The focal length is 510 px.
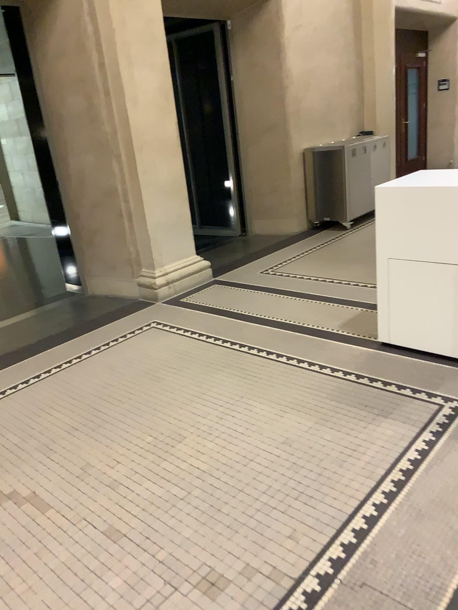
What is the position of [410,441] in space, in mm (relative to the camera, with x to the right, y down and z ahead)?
(811, 635, 2264)

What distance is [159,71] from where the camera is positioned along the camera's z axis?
424cm

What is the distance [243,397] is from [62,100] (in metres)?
3.09

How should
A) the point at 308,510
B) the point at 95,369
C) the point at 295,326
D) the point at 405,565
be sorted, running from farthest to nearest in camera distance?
the point at 295,326 > the point at 95,369 > the point at 308,510 > the point at 405,565

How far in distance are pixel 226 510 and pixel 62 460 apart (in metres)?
0.91

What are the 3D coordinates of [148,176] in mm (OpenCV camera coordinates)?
(-692, -1055, 4398)

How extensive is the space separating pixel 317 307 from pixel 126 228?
1852mm

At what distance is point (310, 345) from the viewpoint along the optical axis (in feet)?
10.9

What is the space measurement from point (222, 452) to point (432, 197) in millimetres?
1704

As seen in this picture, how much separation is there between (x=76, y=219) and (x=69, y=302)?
30.9 inches

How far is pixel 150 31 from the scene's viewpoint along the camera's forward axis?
407cm

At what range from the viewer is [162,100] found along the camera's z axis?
14.2 ft

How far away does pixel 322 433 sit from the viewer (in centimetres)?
241

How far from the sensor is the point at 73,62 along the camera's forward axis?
163 inches

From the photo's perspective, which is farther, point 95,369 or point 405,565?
point 95,369

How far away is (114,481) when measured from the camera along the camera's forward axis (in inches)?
88.8

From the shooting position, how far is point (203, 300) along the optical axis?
173 inches

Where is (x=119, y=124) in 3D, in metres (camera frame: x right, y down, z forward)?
(-0.90, -1.45, 4.22)

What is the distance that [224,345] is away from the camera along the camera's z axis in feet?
11.5

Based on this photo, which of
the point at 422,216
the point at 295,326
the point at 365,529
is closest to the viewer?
the point at 365,529

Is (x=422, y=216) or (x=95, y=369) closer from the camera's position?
(x=422, y=216)

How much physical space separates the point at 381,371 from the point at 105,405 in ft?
5.22
